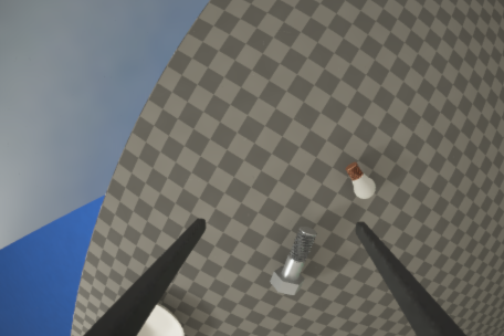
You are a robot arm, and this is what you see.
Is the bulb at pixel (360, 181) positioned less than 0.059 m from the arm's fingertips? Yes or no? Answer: no
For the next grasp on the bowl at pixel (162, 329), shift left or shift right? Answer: Looks like left.
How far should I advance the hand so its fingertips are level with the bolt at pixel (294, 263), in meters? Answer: Looks like 0.083 m.
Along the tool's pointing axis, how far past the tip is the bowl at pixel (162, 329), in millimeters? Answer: Approximately 95 mm.
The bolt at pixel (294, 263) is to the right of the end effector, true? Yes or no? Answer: yes
